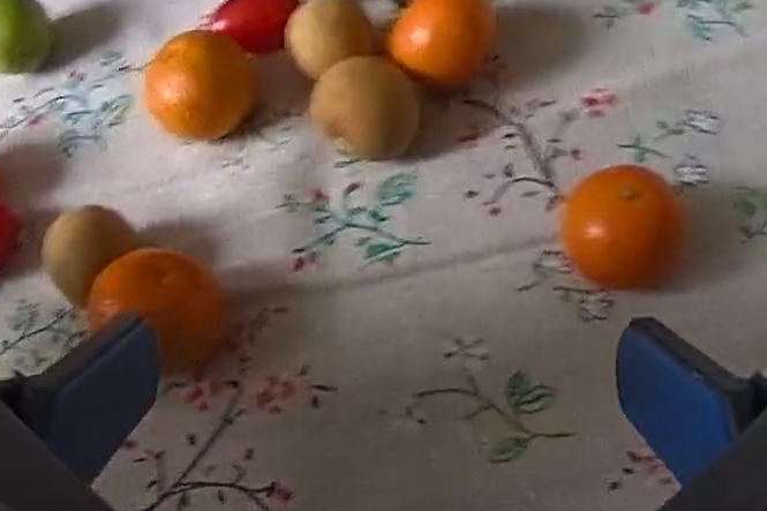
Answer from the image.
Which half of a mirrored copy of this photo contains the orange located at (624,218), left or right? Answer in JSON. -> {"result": "left"}
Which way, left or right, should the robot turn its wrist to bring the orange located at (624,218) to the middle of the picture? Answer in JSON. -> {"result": "right"}
